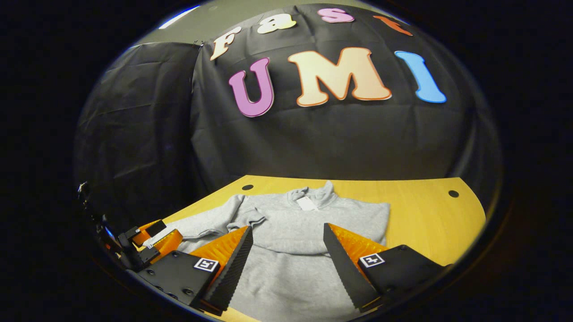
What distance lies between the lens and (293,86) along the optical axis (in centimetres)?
51.6

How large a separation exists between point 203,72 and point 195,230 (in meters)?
1.136

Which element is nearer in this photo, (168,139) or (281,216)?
(281,216)

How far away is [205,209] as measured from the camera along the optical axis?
48.4 cm

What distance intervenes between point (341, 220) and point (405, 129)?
0.443 metres

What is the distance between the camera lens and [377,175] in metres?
0.495

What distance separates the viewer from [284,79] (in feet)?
1.704

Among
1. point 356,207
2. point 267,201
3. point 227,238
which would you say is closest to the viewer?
point 227,238

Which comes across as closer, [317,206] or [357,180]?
[317,206]

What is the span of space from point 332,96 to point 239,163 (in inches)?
25.14

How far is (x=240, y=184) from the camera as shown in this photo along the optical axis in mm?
727

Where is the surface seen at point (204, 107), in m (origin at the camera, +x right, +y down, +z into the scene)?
(-0.579, -0.454, 0.805)

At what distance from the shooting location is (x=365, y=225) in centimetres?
25.9

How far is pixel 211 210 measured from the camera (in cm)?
45.9

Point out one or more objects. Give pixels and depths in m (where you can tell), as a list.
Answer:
- table (429,214)
- grey garment (286,250): 0.247 m

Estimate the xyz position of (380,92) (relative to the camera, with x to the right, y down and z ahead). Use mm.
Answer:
(342, -301, 379)

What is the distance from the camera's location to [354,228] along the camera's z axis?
0.264 meters

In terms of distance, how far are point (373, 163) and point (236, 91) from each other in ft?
2.520
